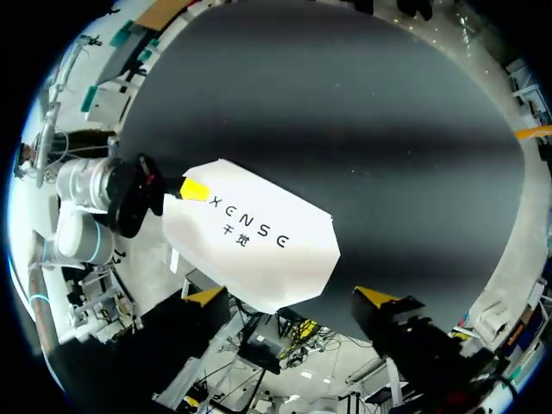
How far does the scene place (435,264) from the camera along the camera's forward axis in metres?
0.251

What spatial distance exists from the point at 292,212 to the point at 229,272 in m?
0.118

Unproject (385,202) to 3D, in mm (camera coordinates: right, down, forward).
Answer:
(154, -30, 258)

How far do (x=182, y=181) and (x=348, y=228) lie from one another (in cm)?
26.1

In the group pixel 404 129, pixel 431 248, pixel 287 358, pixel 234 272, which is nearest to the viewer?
pixel 234 272

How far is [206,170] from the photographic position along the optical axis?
266mm

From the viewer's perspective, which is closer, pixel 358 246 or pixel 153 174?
pixel 153 174

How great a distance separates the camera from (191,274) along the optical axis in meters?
1.000

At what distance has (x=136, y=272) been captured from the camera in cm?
168.1

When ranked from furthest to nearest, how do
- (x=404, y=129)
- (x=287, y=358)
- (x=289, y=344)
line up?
(x=287, y=358) → (x=289, y=344) → (x=404, y=129)

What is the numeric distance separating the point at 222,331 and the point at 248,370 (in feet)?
3.650

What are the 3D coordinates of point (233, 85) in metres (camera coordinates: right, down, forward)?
(-0.111, -0.272, 0.275)

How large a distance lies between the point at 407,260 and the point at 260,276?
9.81 inches

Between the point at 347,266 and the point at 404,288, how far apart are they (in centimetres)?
12.8

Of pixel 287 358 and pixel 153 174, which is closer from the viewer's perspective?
pixel 153 174

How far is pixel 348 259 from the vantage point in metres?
0.286

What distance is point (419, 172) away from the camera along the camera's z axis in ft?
0.773

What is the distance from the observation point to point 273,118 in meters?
0.273

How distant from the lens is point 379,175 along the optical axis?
0.832 ft

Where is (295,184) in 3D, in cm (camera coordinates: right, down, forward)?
(1.1, -5.9, 28.5)

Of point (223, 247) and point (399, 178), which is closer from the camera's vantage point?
point (223, 247)

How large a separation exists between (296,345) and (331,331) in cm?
29.5

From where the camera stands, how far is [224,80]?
0.277 metres
